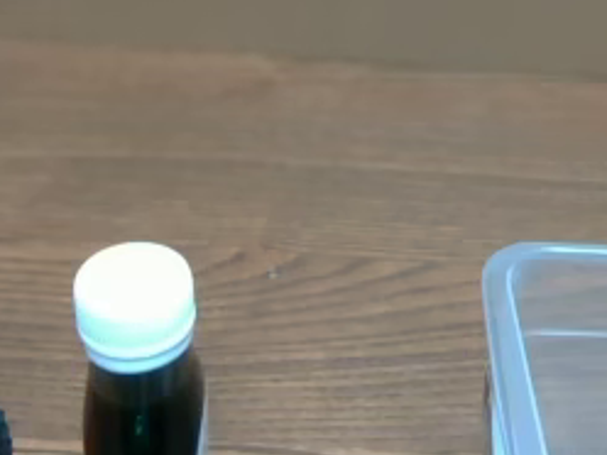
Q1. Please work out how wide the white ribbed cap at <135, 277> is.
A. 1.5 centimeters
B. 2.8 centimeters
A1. B

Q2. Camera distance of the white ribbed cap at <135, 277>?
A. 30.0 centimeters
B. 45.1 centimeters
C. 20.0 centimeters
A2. C

